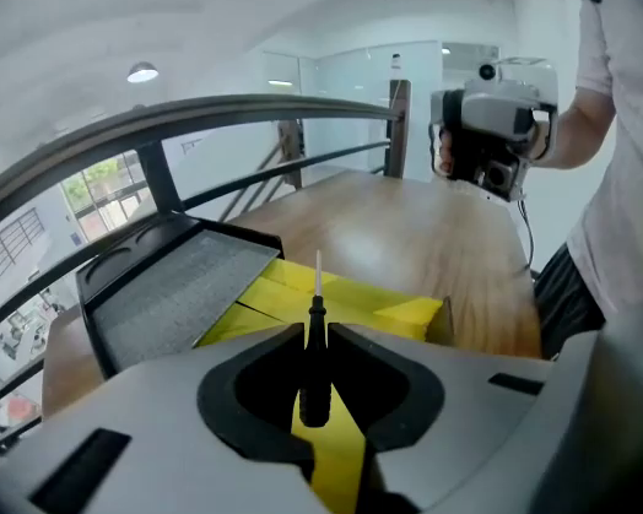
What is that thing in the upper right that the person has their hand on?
It's a white and black handheld device with what look like camera lenses.
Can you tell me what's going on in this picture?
A gripper holds a small black-handled screwdriver above a wooden table with a yellow box and a dark tray on it, while a person on the right holds another handheld device beside a railing.
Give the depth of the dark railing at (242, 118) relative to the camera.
34.7cm.
